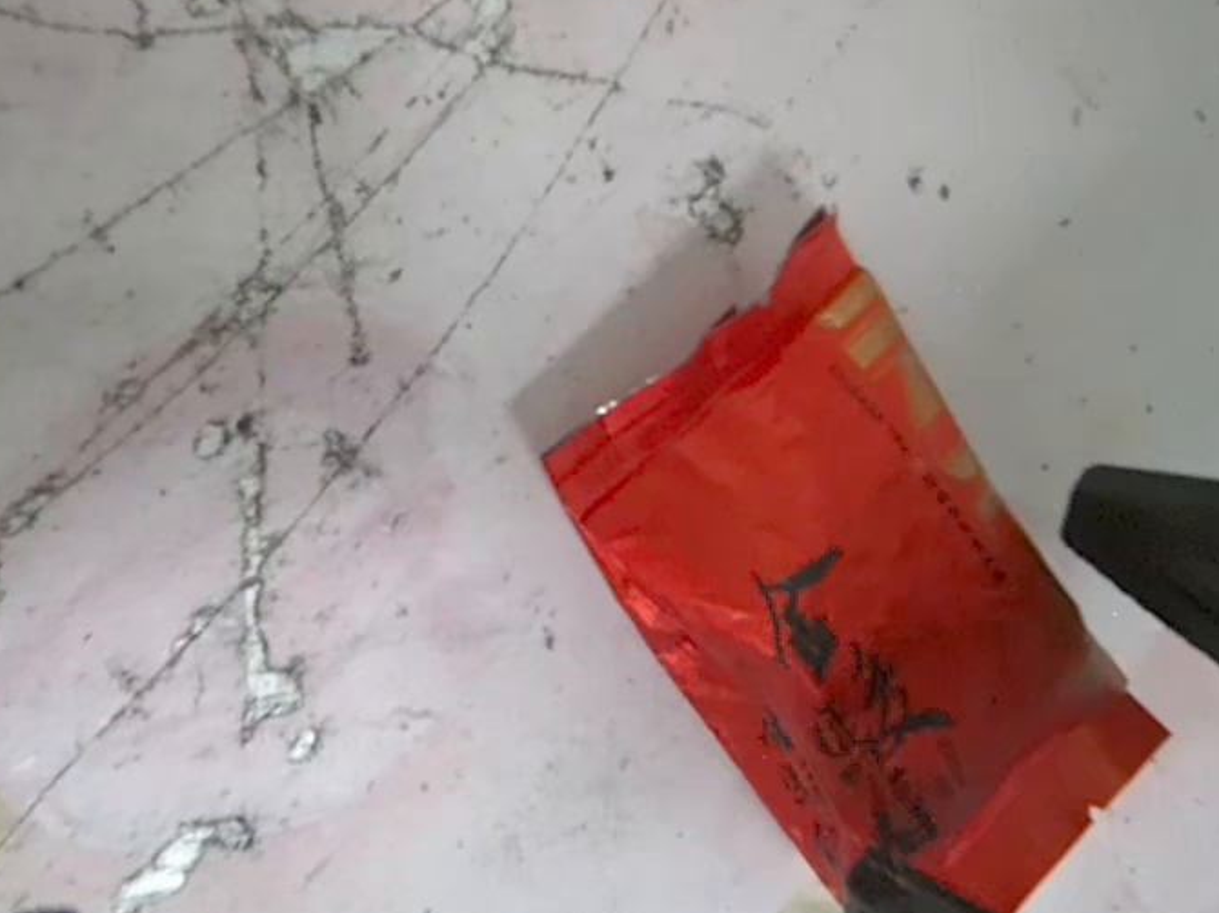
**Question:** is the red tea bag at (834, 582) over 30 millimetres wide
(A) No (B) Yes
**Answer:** (B) Yes

